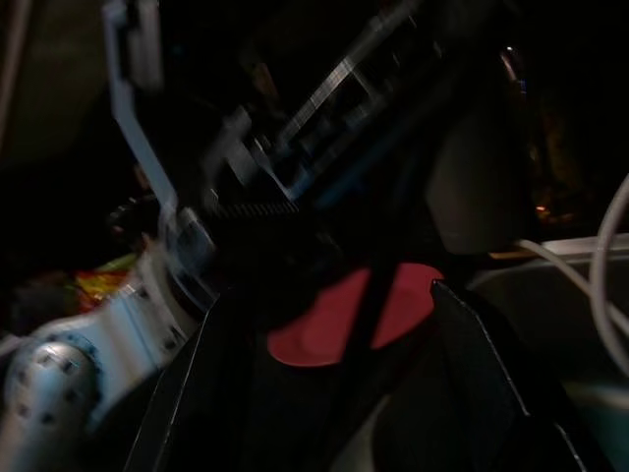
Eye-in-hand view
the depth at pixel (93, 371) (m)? 0.191 m.
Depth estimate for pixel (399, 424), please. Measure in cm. 35.5 cm.
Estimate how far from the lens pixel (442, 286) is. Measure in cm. 10.1 cm.
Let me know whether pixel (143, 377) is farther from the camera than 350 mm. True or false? False.
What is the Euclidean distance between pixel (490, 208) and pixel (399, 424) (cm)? 26.6 cm.
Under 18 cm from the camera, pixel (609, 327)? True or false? False.
